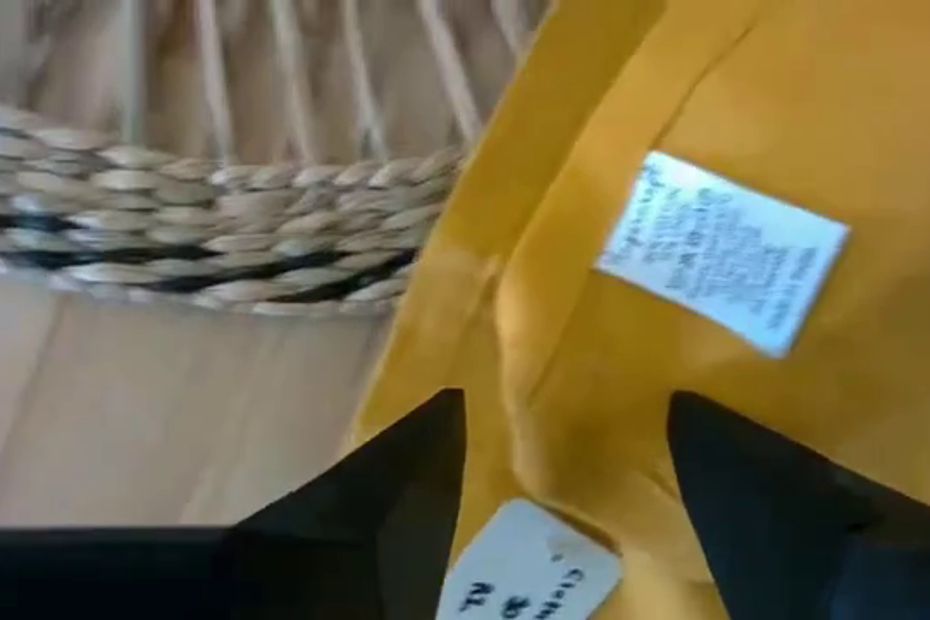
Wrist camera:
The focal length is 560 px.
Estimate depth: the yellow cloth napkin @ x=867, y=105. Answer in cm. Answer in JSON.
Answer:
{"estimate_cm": 8.9}
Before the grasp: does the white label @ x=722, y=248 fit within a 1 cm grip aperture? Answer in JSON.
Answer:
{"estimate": false}
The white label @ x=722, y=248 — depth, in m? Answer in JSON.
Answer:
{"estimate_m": 0.095}
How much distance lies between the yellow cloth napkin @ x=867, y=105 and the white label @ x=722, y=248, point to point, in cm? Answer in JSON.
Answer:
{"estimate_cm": 3.2}
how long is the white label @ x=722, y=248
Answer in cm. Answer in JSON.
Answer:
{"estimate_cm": 3.5}
